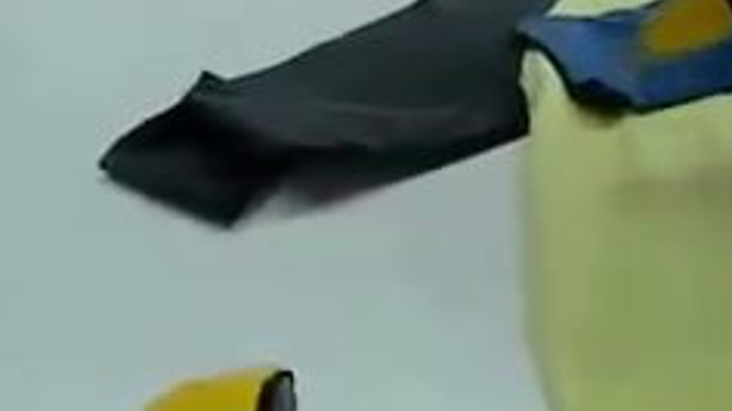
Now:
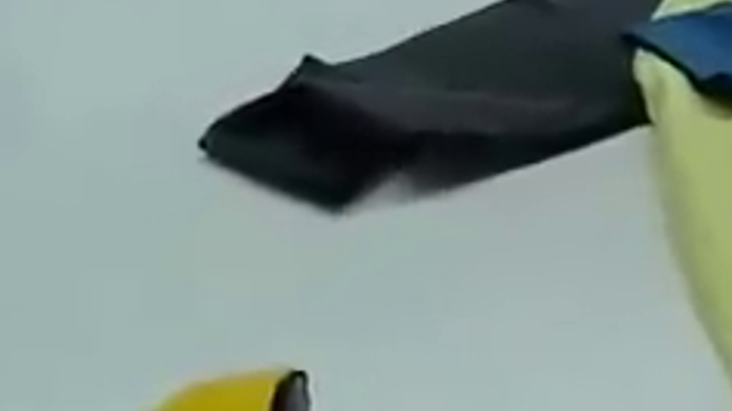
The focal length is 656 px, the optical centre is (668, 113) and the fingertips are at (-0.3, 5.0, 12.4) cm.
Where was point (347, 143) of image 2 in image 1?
[239, 158]
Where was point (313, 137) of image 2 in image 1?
[209, 152]
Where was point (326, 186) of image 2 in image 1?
[217, 202]
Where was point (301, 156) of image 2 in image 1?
[196, 171]
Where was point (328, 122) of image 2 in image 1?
[219, 138]
